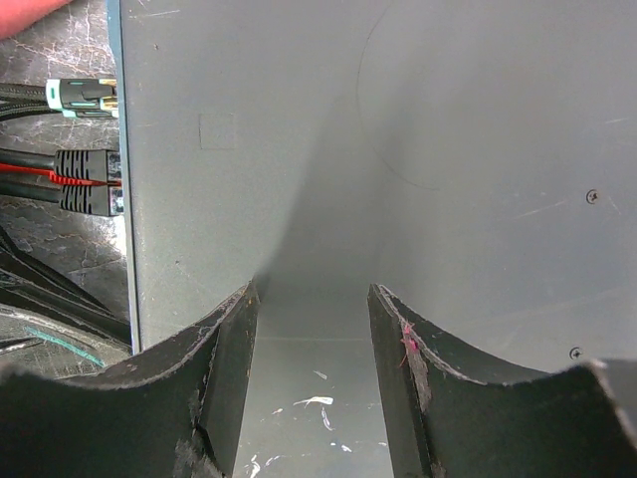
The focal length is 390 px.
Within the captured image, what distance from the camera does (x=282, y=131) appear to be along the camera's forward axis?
0.147 meters

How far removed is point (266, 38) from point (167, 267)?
9.4 cm

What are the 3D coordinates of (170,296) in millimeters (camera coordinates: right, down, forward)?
(-57, 22, 153)

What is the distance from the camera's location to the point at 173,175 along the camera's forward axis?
0.480 ft

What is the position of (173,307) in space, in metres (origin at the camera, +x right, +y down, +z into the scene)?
(-0.057, 0.027, 0.154)

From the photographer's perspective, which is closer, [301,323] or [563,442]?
[563,442]

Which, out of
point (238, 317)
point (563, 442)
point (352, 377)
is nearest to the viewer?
point (563, 442)

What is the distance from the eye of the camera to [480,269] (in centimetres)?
16.1

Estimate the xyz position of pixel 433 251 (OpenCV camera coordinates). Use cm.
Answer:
(4.8, 0.5, 15.9)

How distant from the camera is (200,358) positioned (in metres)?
0.082

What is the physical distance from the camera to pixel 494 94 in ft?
0.497

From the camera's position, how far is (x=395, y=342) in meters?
0.102

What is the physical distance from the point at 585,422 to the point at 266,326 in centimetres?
13.1

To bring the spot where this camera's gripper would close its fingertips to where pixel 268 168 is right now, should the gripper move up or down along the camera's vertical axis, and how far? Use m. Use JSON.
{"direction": "up", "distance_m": 0.048}

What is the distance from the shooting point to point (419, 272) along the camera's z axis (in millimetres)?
159

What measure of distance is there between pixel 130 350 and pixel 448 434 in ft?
0.531

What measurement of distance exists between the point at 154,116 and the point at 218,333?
9.0cm

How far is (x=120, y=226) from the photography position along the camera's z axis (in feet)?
0.624

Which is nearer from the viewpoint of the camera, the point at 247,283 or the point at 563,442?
the point at 563,442

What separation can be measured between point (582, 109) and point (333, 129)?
0.332ft

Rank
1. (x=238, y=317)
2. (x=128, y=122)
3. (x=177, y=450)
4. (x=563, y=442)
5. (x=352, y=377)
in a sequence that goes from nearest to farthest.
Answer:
1. (x=563, y=442)
2. (x=177, y=450)
3. (x=238, y=317)
4. (x=128, y=122)
5. (x=352, y=377)

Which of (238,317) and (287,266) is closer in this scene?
(238,317)

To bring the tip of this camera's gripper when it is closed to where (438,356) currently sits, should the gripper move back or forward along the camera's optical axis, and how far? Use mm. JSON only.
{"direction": "back", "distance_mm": 68}

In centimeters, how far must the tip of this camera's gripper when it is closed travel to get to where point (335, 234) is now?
2.5

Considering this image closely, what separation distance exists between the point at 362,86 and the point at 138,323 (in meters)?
0.127

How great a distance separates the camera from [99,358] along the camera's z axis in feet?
0.588

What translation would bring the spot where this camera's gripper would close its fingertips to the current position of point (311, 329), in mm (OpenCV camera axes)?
(0, 16, 10)
